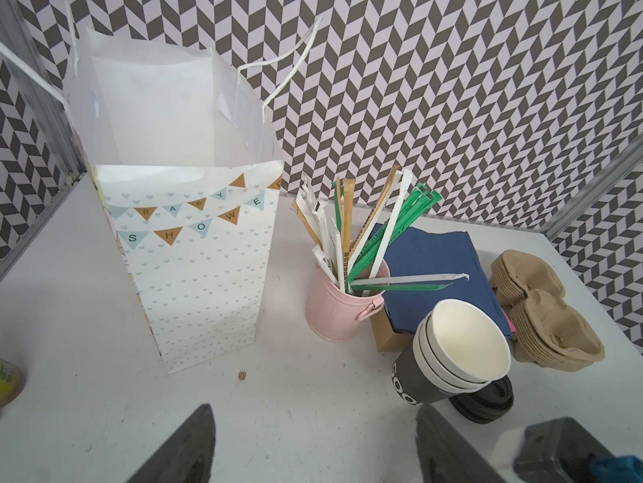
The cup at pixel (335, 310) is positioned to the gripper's right.
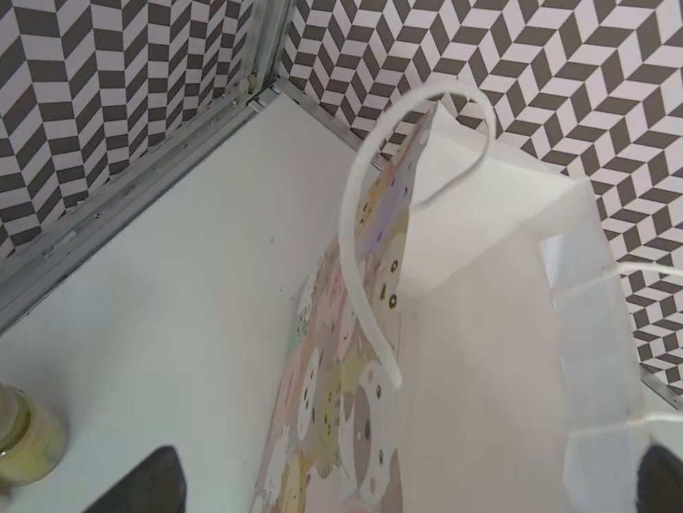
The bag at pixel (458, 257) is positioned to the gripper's right.
